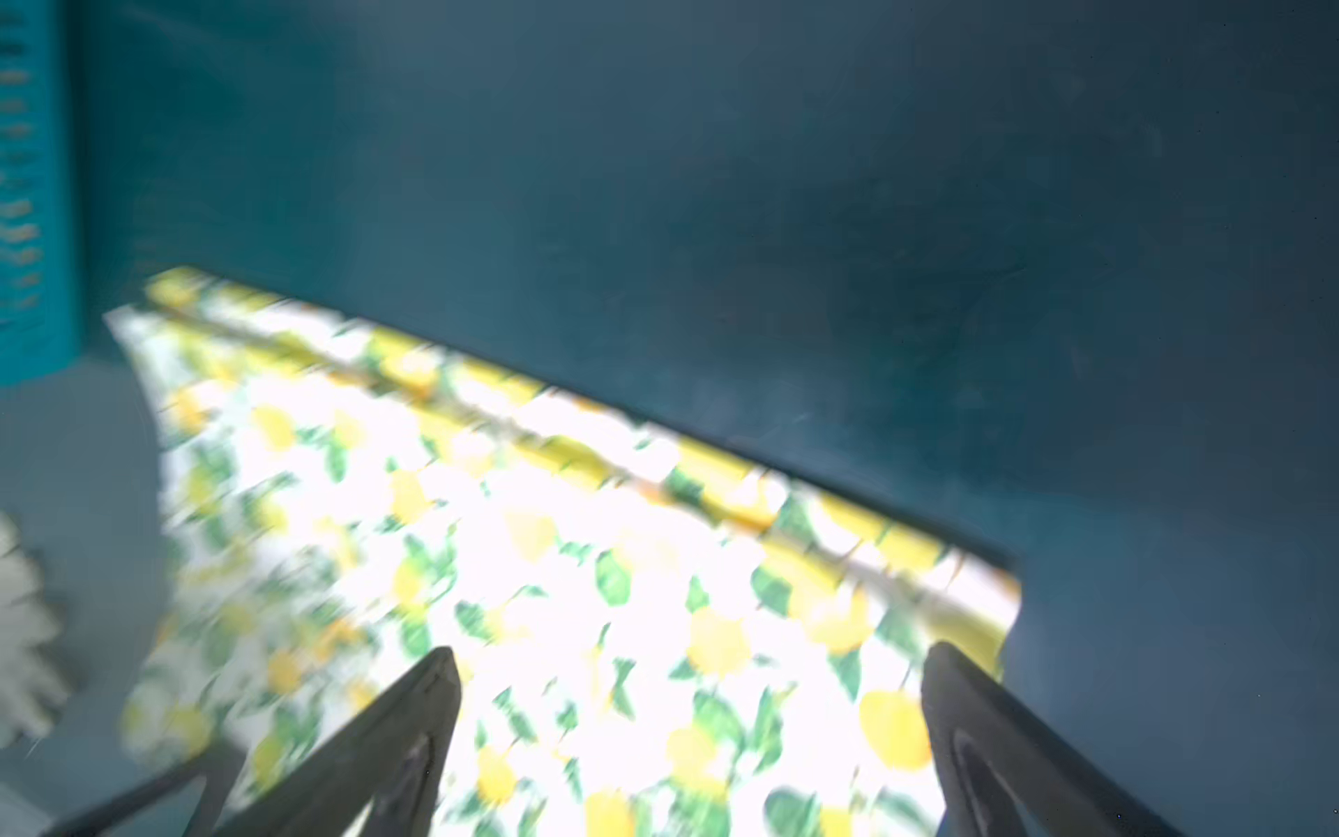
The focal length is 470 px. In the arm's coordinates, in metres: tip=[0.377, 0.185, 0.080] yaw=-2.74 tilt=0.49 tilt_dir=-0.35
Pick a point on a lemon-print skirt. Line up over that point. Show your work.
Lemon-print skirt: pixel (690, 620)
Spot straight below the gripper: (751, 548)
Offset right in the picture ≈ -0.020 m
Offset up in the picture ≈ -0.027 m
Picture right, in the arm's axes = (cos(yaw), sin(yaw)) = (cos(-2.74), sin(-2.74)) = (-0.920, -0.391)
Picture up, in the arm's axes = (-sin(yaw), cos(yaw)) = (0.391, -0.920)
Move = offset right × picture right + offset up × picture up = -0.020 × (-0.920, -0.391) + (-0.027) × (0.391, -0.920) = (0.008, 0.033) m
New position = tip + move = (0.377, 0.185) + (0.008, 0.033) = (0.385, 0.218) m
Distance to move = √(0.008² + 0.033²) = 0.034 m
Lined up to begin with (within 0.02 m)? 0.034 ≥ 0.02, so no
